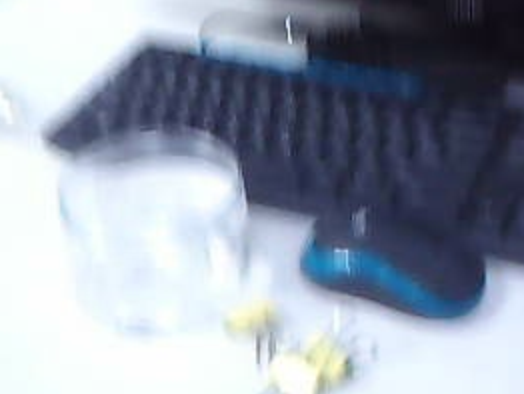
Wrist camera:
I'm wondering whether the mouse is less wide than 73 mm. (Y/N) Y
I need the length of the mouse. approx. 91 mm
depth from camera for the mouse approx. 462 mm
